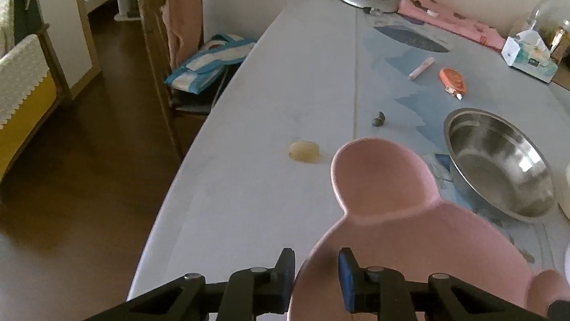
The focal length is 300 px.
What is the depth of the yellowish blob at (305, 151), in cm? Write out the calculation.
Actual size ≈ 3.8 cm
Edges: (288, 149), (320, 154)
Apparent size = √((320 − 288)² + (154 − 149)²) = 32 px
Distance from the camera = focal length × actual size / apparent size = 300 × 3.8 / 32 = 35.6 cm
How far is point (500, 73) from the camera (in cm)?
62.4
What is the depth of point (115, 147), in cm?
124.8
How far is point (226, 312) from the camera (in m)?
0.072
